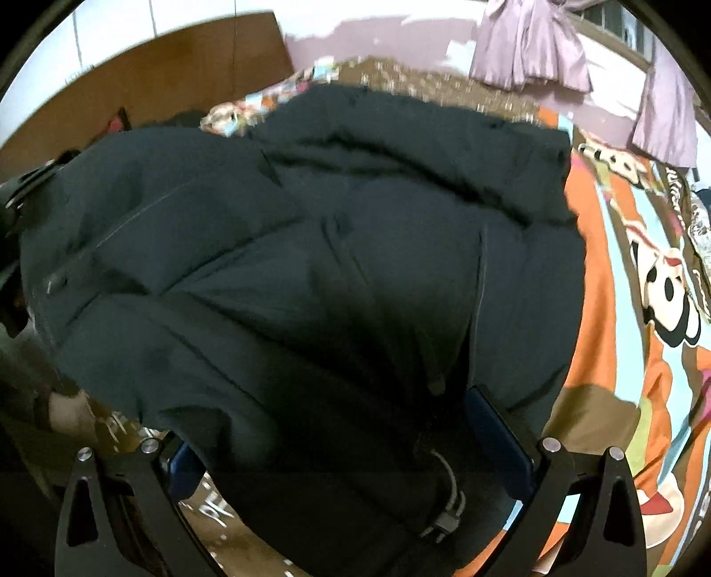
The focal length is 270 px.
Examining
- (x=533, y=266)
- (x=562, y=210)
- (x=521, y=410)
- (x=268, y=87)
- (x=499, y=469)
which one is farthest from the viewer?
(x=268, y=87)

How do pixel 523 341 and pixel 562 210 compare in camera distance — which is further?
pixel 562 210

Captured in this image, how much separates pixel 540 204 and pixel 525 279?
0.111 m

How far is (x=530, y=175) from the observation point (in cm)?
21.2

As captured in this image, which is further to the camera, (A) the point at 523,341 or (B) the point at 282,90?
(B) the point at 282,90

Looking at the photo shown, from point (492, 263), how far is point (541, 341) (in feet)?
0.194

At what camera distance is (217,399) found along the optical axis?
101 mm

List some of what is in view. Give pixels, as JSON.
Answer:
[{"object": "wooden headboard", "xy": [147, 75]}, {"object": "colourful cartoon sheet", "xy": [622, 310]}, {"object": "drawcord toggle", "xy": [444, 519]}, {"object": "large dark puffer jacket", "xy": [337, 248]}]

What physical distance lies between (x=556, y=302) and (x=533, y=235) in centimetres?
6.3

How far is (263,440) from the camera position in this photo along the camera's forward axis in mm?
99

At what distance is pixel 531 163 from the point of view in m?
0.220

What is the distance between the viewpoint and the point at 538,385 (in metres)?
0.125

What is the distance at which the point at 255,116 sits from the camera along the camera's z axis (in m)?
0.602

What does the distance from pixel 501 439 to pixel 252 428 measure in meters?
0.095

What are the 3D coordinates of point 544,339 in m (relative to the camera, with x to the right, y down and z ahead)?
(0.117, 0.019, 0.136)

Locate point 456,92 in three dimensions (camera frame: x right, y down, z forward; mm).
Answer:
(349, -720, 648)

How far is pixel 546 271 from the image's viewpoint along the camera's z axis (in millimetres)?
157

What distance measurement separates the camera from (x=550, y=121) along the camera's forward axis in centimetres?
53.1
